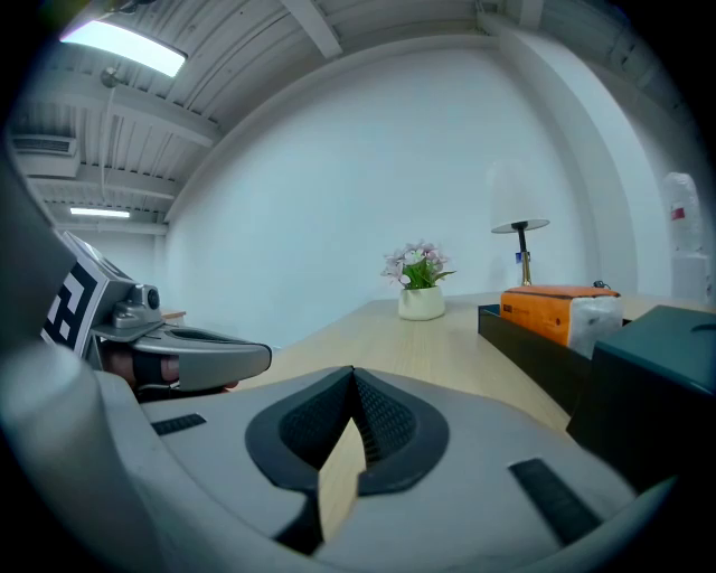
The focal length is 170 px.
Question: So how much further back is the point at x=308, y=347 than the point at x=473, y=376, then? Reply in plain English.
Answer: Roughly 156 millimetres.

Question: Camera distance of the point at x=265, y=169? Reply in plain English.
Answer: About 1003 millimetres from the camera.

Question: What distance separates the point at x=509, y=269 from the camera? Reply in plain English.
Answer: 605 millimetres.

Question: Tell me how far into the scene the point at x=232, y=301 sits, measured from the camera. Reply in plain English.
Answer: Its depth is about 1193 millimetres.

